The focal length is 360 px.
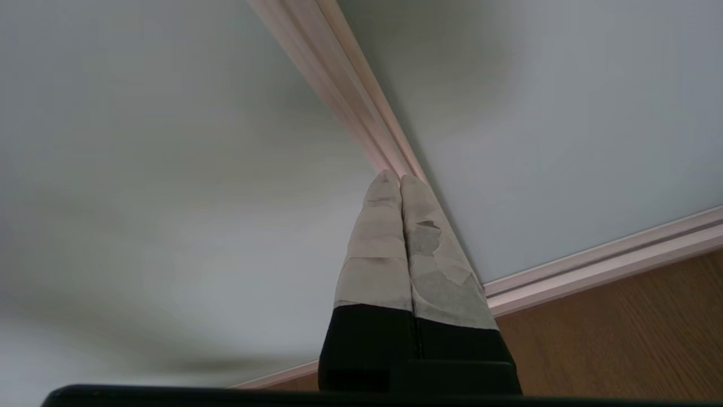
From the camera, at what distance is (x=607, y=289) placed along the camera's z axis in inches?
28.50

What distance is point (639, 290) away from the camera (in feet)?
2.339

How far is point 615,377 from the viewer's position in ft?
2.202

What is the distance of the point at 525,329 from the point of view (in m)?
0.735

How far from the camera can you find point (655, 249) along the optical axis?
24.74 inches

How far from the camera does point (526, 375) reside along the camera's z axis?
2.306 feet

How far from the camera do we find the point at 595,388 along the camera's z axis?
2.206ft

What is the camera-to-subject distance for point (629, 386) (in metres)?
0.662

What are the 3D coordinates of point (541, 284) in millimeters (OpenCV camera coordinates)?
(329, 145, 674)

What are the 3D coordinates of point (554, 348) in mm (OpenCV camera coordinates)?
(374, 279, 710)

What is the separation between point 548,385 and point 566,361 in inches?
2.32

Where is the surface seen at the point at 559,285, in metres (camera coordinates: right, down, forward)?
(0.358, 0.146, 0.666)

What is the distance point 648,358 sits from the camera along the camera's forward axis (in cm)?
67.1
